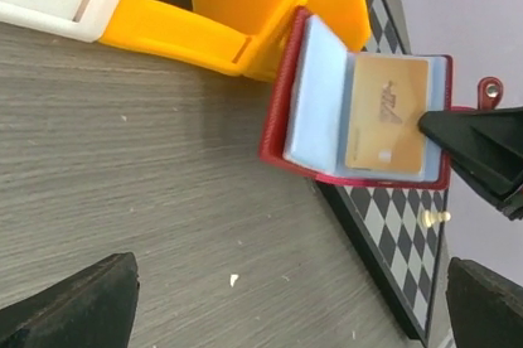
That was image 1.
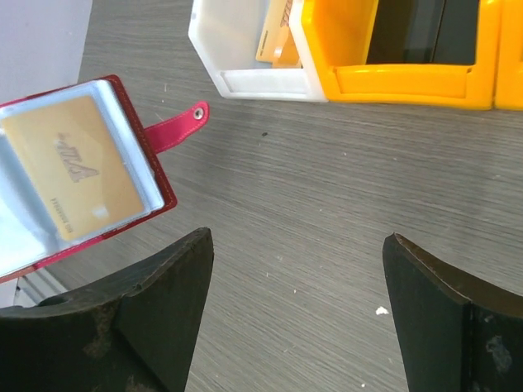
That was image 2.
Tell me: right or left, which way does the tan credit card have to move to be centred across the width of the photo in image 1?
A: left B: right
A
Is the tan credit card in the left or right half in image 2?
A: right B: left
B
